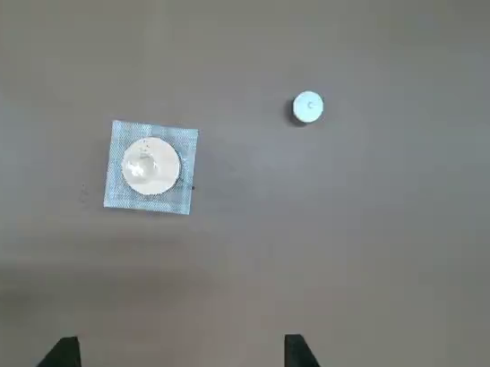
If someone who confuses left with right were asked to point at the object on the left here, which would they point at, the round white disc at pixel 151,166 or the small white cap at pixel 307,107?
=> the small white cap
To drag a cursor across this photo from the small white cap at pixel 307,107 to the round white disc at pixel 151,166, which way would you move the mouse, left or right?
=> left
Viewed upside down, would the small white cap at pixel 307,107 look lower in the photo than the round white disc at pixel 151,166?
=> yes
